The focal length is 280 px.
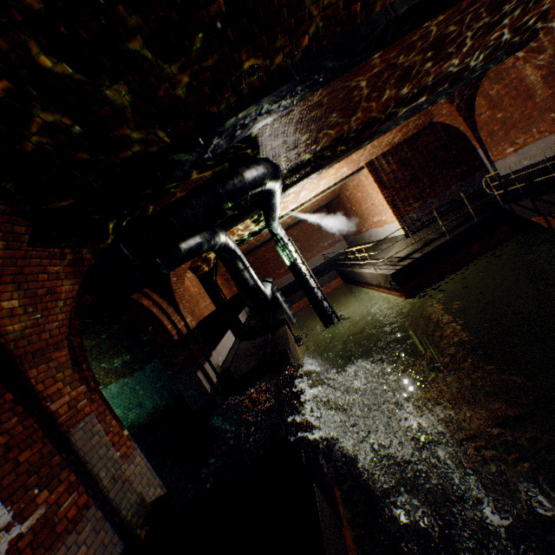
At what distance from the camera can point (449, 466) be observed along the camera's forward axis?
8.15 metres

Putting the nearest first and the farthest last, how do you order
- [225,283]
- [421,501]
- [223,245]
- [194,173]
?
[194,173] < [223,245] < [421,501] < [225,283]

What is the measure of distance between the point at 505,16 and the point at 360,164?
21.4 ft

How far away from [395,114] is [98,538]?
1035cm

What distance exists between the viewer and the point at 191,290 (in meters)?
10.9

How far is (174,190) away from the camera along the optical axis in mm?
4918

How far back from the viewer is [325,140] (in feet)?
22.9

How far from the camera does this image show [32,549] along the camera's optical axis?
2615mm

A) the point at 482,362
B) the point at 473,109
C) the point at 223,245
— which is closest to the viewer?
the point at 223,245

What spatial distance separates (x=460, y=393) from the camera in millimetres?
10023

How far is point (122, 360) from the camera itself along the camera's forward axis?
27.1 feet

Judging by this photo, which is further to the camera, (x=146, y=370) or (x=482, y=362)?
(x=482, y=362)

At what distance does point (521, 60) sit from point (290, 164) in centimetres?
862

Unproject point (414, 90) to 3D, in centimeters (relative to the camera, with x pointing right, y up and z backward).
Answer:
(357, 485, -721)

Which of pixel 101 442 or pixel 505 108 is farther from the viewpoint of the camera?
pixel 505 108

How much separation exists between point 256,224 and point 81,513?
1053 centimetres

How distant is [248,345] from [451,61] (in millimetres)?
11193

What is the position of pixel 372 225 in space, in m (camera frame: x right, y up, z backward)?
(5.44, 3.00, -15.89)

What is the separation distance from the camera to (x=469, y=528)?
6535 millimetres

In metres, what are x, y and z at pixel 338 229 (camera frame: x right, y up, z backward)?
(5.01, 3.95, -22.75)

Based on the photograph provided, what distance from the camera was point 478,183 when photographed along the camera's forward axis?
12.9 meters

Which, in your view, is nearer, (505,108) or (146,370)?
(146,370)

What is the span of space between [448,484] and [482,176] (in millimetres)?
12631
